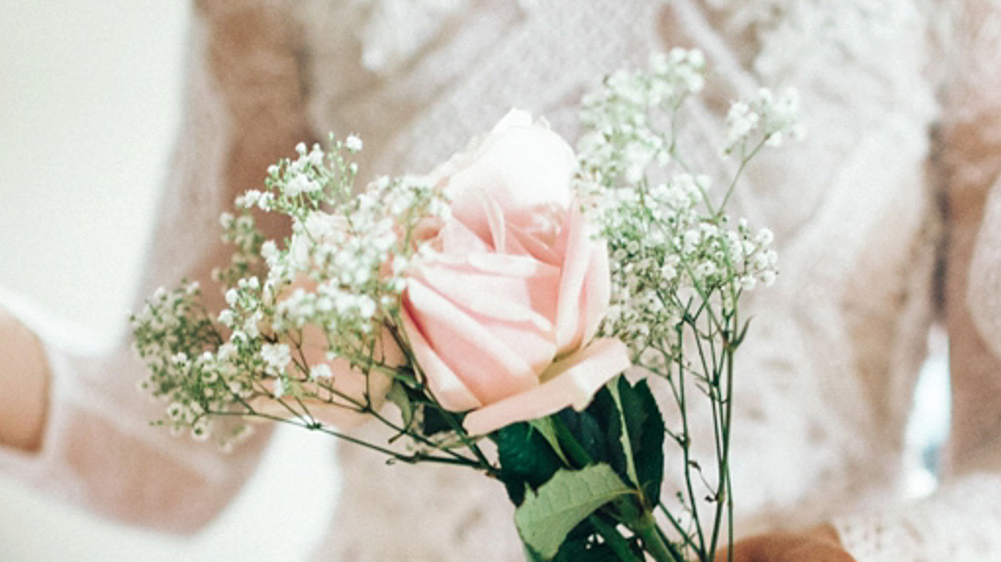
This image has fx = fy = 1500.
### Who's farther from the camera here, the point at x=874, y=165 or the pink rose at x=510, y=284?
The point at x=874, y=165.

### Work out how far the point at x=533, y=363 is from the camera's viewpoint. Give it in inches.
18.1in.

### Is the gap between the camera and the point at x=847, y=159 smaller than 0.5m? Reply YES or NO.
NO.

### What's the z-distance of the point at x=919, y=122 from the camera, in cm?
64.9cm.

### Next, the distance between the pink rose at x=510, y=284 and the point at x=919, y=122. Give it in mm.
272mm.

